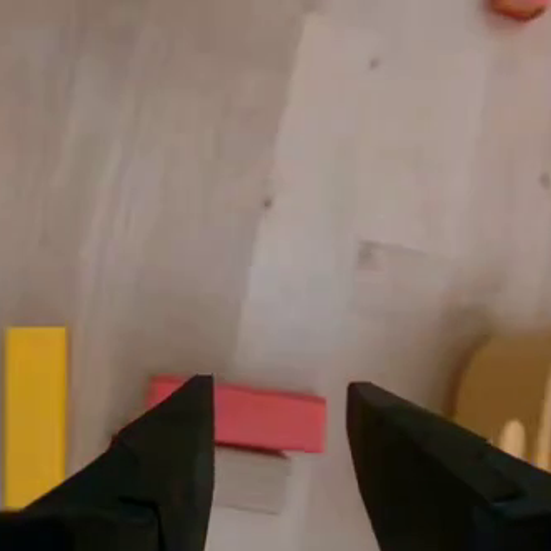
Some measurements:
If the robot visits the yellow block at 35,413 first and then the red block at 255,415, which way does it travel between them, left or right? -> right
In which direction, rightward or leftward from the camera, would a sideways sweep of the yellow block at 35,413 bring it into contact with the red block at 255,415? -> rightward
